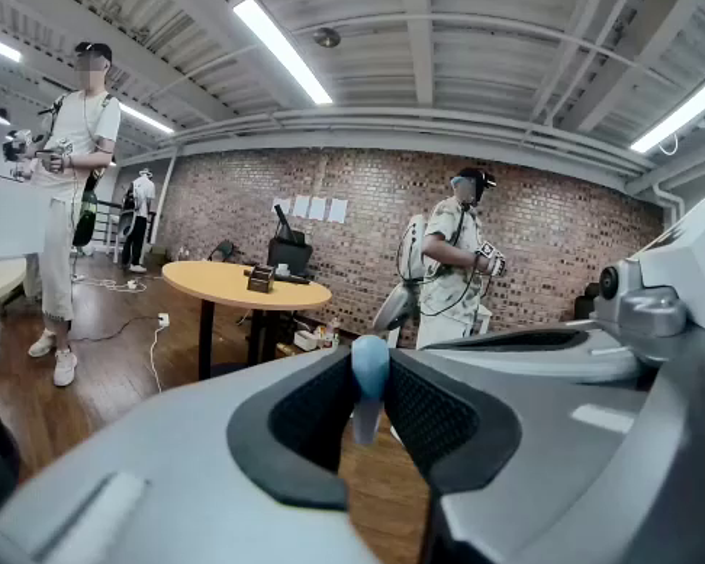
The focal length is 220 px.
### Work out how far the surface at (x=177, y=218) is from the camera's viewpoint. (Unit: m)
3.829 m from the camera.

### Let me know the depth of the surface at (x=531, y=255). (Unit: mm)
Roughly 1950 mm.

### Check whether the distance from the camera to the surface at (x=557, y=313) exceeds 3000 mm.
no

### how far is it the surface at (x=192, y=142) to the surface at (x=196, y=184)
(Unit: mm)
About 1219 mm, straight-line.

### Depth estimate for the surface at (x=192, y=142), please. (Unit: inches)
About 144.1 in.

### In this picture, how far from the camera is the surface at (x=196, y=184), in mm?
Roughly 3599 mm from the viewpoint.

